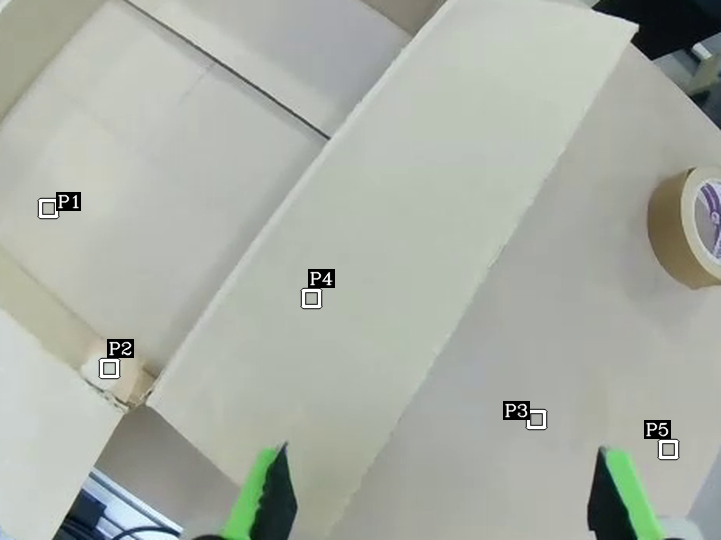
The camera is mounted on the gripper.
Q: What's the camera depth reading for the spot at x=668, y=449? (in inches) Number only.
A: 17.5
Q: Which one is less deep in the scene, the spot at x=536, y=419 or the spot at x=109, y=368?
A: spot at x=109, y=368
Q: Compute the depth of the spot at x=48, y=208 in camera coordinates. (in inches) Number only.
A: 15.0
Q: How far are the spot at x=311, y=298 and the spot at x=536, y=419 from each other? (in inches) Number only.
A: 9.6
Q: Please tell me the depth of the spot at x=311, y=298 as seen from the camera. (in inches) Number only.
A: 11.2
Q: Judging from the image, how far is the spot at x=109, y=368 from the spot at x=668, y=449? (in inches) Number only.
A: 18.5
